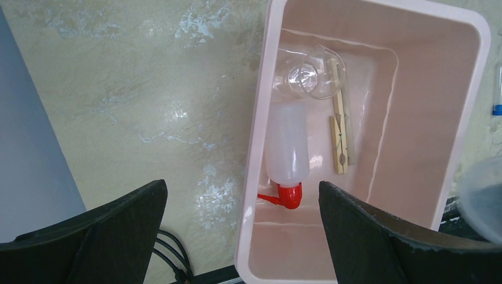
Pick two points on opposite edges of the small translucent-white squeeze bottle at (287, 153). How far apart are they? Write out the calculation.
True size ≈ 14.8 cm
Endpoints: (281, 205), (294, 101)
Size in the image = √((294 − 281)² + (205 − 101)²) = 105 px
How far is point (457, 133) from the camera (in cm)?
28.1
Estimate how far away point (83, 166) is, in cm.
34.6
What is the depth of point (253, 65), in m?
0.353
